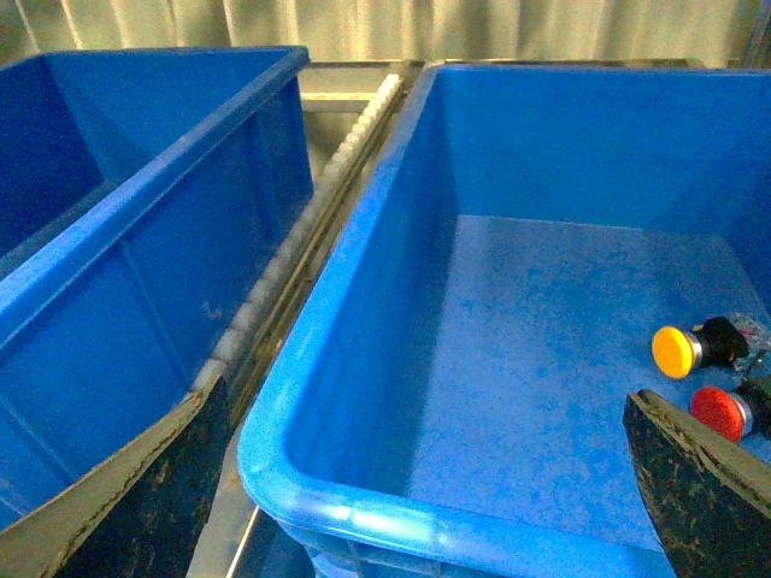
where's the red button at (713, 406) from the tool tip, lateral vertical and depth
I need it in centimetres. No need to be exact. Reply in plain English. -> To get to the red button at (713, 406): 21 centimeters right, 16 centimeters down and 16 centimeters forward.
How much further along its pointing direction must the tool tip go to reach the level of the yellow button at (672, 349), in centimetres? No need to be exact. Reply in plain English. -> Approx. 22 centimeters.
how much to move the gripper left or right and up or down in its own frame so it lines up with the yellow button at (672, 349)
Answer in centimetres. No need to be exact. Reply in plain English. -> The sideways and vertical offset from the gripper's axis to the yellow button at (672, 349) is 21 centimeters right and 15 centimeters down.
